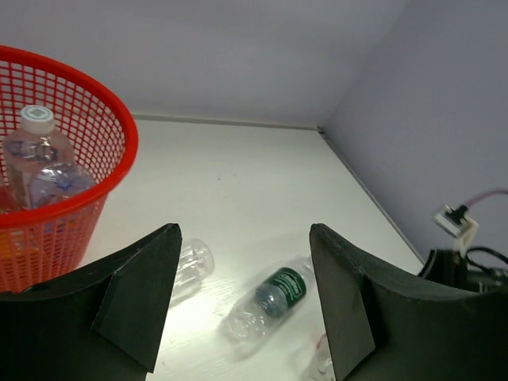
If the white-capped bottle at (36, 146) were pushed directly toward the centre of the photo, which way would it move in the image, right or left? right
Looking at this photo directly, which side of the picture is the white-capped bottle at (36, 146) on, right or left? left
